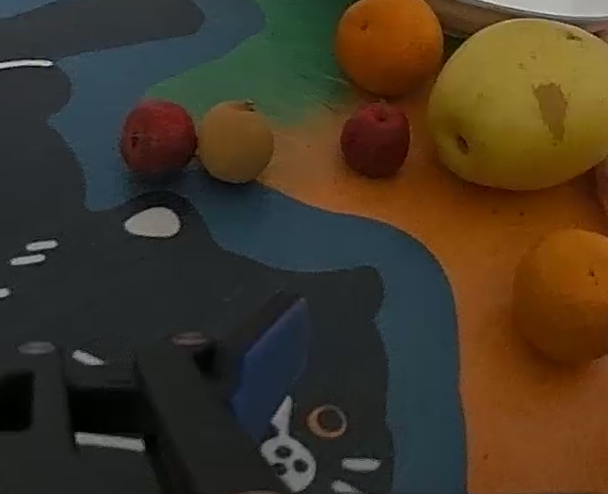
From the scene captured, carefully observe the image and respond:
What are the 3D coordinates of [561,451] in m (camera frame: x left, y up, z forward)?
(-0.069, -0.059, 0.181)

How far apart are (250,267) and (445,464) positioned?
81 mm

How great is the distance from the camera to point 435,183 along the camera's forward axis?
0.24m

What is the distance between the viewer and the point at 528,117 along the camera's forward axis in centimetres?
20.5

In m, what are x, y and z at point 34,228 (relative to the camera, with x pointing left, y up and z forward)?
(0.085, 0.003, 0.208)

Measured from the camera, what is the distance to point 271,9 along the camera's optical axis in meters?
0.30

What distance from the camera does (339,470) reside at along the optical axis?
17.3 cm

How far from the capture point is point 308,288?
209 millimetres

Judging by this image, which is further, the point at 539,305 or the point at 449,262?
the point at 449,262

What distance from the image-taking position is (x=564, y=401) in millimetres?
192

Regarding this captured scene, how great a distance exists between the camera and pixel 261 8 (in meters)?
0.30

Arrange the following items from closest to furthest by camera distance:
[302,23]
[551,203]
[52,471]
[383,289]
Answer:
[52,471], [383,289], [551,203], [302,23]

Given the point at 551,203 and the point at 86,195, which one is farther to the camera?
the point at 551,203

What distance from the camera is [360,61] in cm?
25.3

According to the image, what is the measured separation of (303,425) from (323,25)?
0.19 m

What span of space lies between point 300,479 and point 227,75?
16.0 cm

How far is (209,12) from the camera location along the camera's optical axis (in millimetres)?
295

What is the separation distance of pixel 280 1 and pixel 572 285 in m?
0.20

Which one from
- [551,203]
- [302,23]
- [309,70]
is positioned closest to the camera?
[551,203]

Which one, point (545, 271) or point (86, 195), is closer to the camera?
point (545, 271)

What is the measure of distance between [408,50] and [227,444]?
198 mm

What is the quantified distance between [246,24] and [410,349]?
0.545 feet

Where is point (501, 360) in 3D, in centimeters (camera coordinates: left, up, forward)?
(-5.7, -3.5, 20.0)
